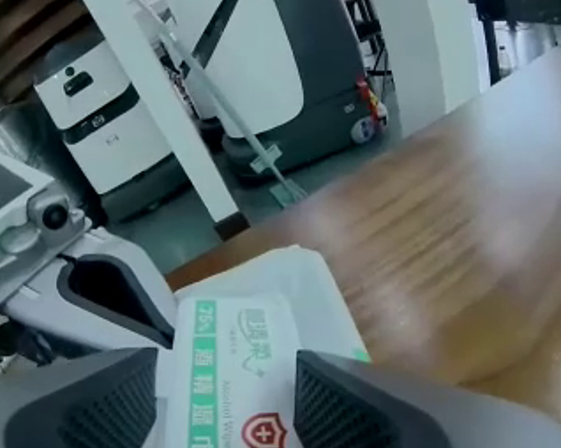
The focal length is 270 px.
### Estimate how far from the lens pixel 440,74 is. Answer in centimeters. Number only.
74.0

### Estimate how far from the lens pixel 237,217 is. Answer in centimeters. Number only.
96.6

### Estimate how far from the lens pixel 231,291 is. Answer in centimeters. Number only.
15.9

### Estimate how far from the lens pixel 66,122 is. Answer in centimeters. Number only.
105.3

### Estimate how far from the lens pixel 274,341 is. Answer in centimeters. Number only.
11.0

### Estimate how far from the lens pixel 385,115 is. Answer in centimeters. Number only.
118.5

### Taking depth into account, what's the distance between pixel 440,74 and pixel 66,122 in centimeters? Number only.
164.5

